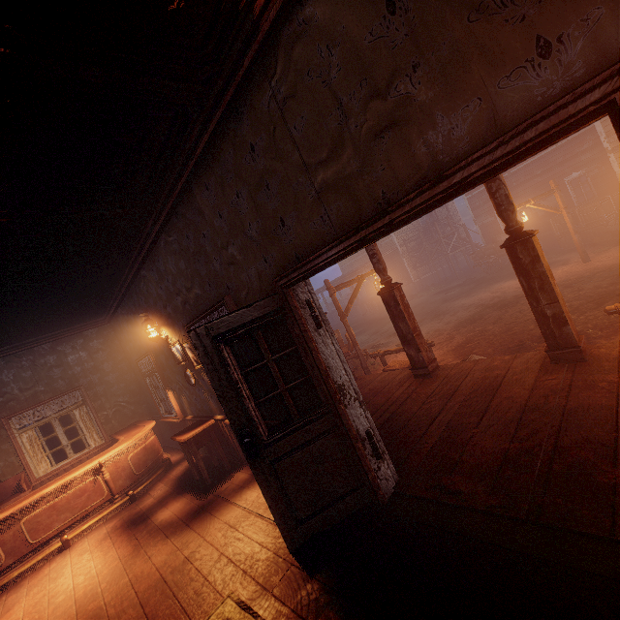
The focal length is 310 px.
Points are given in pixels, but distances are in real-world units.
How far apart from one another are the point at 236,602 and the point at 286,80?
404 cm

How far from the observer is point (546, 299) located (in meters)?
3.76

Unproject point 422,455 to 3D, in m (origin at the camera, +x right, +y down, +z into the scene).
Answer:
(1.19, 1.54, 3.27)

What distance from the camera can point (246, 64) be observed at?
7.50ft

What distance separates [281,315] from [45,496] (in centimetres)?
546

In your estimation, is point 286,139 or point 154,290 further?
point 154,290

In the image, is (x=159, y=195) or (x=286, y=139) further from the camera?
(x=159, y=195)

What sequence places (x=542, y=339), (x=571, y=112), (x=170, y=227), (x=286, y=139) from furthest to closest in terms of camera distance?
(x=542, y=339)
(x=170, y=227)
(x=286, y=139)
(x=571, y=112)

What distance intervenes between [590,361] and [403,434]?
2.33 metres

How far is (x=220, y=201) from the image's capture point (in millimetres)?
3227

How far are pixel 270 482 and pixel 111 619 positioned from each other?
83.0 inches

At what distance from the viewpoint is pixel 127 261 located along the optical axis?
5402 millimetres

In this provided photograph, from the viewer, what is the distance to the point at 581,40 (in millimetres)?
1226

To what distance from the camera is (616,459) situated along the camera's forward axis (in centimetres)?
227

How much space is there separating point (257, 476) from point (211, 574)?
3.85ft

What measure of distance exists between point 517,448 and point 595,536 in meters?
0.96

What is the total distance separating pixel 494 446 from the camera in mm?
2959

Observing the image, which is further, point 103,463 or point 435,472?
point 103,463

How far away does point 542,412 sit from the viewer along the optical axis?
123 inches

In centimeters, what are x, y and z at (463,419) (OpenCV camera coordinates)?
(178, 127, 359)

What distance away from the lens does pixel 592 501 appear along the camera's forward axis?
6.75 ft

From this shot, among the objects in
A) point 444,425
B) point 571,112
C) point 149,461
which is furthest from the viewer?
point 149,461

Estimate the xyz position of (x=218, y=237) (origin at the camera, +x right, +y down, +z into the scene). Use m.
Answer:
(-1.03, -0.81, 3.47)
